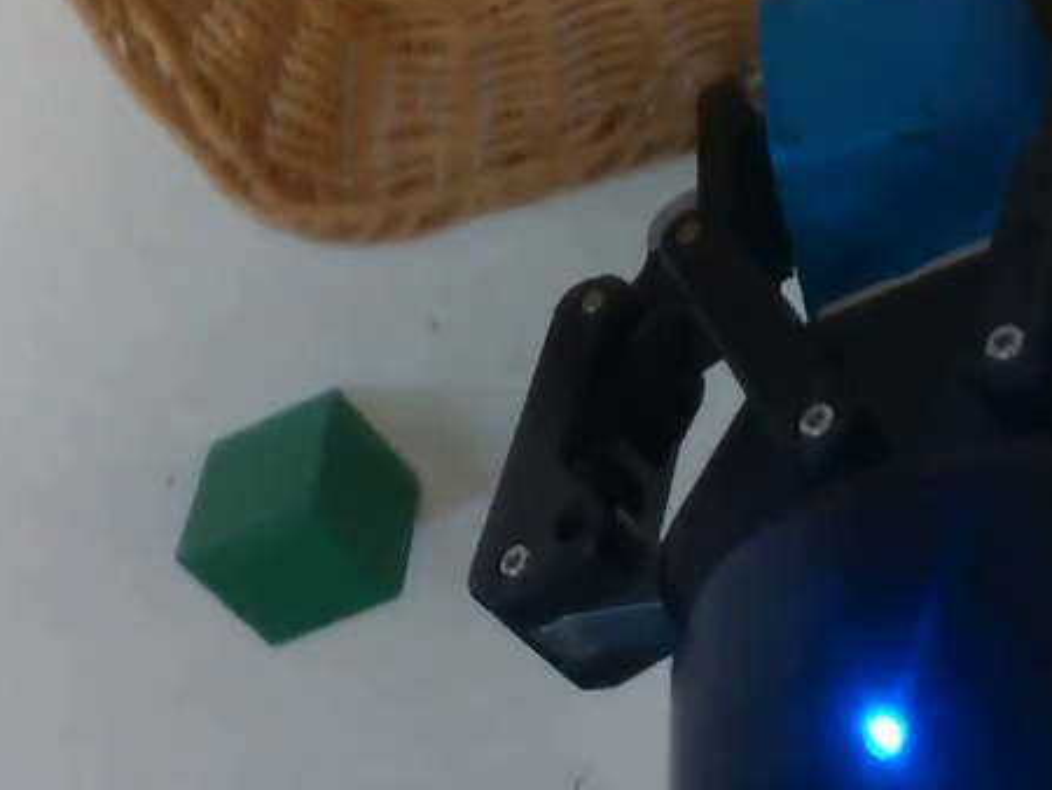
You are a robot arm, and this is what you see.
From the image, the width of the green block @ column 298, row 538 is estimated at seven centimetres.
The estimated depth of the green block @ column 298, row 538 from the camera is forty-two centimetres.
